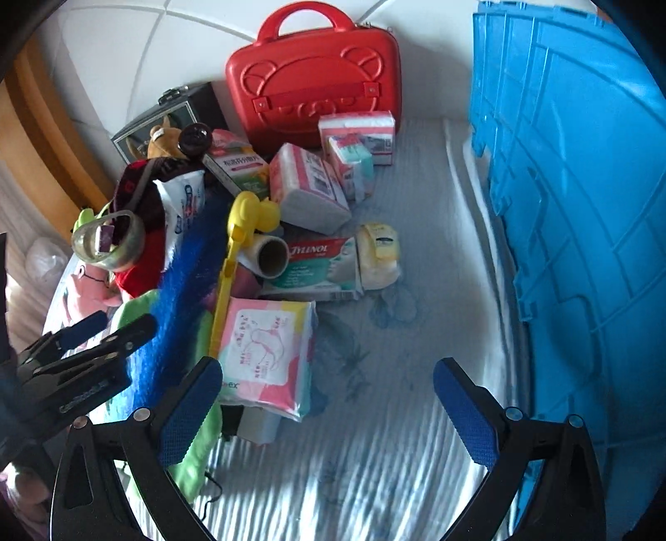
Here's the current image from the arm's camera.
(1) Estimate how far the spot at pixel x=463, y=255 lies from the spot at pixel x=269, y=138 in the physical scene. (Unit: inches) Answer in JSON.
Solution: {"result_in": 14.4}
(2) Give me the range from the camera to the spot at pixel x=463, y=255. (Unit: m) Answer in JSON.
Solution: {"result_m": 0.281}
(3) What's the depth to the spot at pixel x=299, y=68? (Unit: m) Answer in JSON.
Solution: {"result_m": 0.287}
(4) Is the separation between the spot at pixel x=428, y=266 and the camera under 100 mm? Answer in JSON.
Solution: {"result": false}
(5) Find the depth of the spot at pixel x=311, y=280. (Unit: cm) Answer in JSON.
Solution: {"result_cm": 27.4}
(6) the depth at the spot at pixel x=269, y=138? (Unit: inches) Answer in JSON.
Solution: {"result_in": 15.5}
